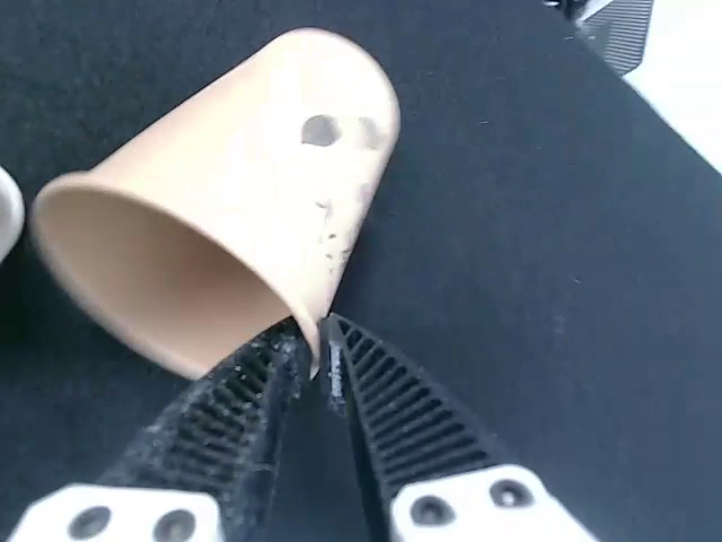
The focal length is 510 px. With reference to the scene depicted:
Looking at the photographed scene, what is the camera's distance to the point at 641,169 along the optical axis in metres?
0.284

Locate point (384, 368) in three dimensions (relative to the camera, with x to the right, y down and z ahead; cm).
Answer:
(0.6, 2.3, 11.3)

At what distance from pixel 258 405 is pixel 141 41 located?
147 mm

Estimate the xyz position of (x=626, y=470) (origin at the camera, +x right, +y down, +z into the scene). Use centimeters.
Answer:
(12.0, 9.1, 22.7)

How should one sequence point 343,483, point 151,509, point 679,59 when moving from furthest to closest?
1. point 679,59
2. point 343,483
3. point 151,509

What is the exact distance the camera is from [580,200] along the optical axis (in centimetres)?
25.7

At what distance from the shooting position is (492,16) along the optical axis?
0.263 metres

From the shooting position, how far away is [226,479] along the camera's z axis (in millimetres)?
85

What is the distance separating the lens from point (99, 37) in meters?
0.178

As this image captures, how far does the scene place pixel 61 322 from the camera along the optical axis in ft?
0.508

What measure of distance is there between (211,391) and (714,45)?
3.098 ft

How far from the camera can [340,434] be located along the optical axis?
0.183m

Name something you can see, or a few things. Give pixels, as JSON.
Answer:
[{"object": "tan cup", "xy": [227, 203]}]

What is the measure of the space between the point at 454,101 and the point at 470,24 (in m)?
0.048

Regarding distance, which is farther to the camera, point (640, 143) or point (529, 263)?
point (640, 143)

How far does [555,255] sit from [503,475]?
0.583 ft

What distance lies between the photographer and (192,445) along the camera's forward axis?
9.1 cm

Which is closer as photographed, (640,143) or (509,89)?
(509,89)
